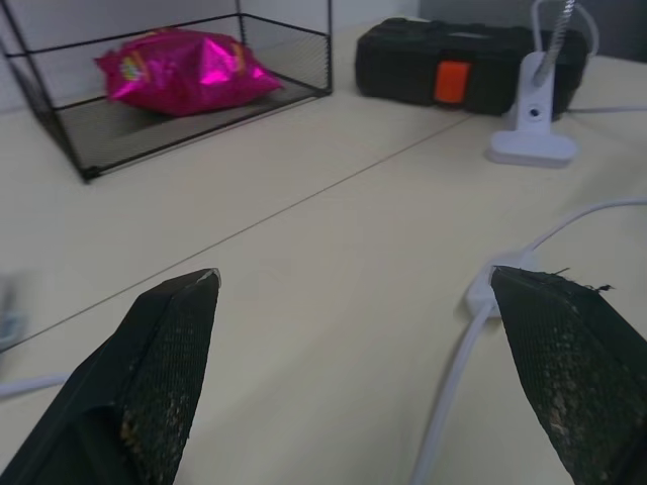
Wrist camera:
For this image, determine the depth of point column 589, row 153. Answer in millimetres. roughly 366 millimetres
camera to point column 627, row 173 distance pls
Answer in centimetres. roughly 33.6 centimetres
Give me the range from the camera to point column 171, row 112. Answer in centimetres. roughly 43.7 centimetres
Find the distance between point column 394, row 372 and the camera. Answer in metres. roughly 0.194 metres
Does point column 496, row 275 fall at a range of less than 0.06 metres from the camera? no
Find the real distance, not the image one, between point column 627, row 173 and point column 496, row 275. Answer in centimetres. roughly 32.6 centimetres
